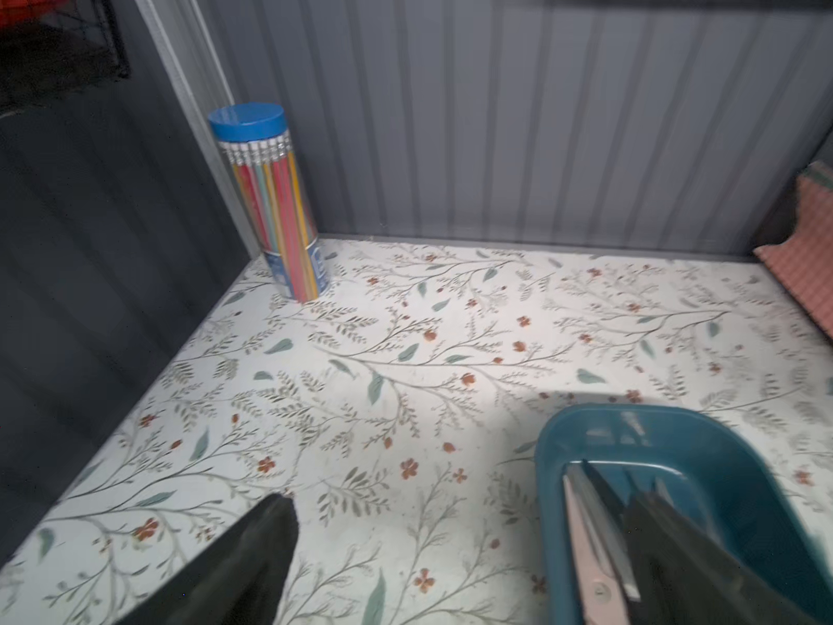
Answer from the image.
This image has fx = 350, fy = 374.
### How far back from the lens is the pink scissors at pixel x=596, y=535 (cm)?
26.3

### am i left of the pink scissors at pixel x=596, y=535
yes

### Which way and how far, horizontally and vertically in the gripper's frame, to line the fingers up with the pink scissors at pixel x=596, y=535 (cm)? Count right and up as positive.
(10.5, -17.1)

